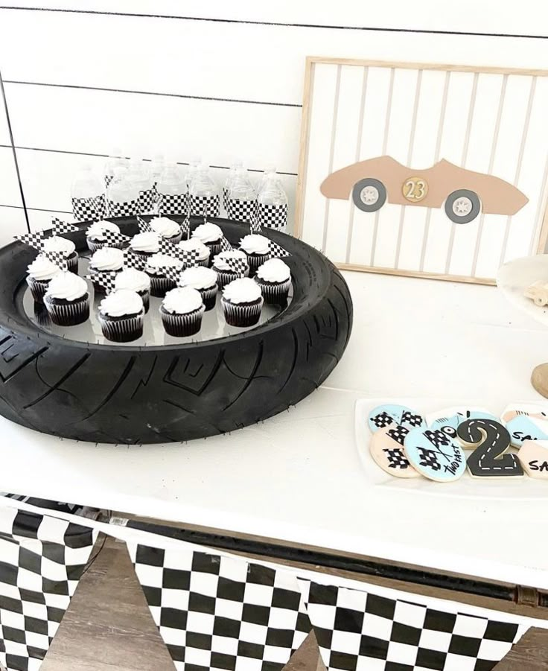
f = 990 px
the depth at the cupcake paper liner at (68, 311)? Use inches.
~58.6in

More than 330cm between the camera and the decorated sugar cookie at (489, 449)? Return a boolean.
False

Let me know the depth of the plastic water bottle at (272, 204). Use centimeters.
~183.7cm

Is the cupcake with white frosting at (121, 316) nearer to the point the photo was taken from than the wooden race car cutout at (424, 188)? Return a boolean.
True

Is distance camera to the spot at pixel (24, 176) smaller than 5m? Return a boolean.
True

